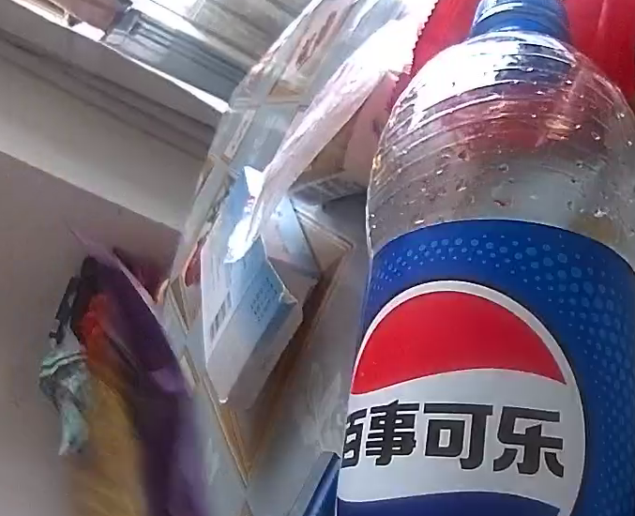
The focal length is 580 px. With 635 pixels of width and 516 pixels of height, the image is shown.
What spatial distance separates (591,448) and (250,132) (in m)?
0.527

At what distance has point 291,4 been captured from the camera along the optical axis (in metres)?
2.419

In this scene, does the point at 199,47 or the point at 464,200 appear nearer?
the point at 464,200

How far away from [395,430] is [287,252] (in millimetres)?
233

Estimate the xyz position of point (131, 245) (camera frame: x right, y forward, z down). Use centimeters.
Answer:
(-48.9, 145.3, -4.2)

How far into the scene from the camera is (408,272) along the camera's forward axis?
104mm

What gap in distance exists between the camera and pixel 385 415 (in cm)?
9.3

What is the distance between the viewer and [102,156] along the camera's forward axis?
4.588 feet

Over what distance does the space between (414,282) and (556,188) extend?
32mm

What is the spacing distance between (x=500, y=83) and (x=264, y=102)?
492mm

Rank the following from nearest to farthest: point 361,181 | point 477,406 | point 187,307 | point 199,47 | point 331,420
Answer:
point 477,406 → point 331,420 → point 361,181 → point 187,307 → point 199,47

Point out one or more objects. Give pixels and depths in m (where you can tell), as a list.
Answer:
- red wrapper (610, 15): 0.135 m
- empty clear Pepsi bottle (493, 361)

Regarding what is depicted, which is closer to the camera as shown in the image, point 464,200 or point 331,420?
point 464,200

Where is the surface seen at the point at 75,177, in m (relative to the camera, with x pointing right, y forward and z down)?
(-0.607, 1.329, -0.203)

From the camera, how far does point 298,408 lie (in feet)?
0.856

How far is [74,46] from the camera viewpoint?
51.58 inches

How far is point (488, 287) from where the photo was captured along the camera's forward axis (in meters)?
0.093

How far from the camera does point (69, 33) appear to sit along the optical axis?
1.276 m
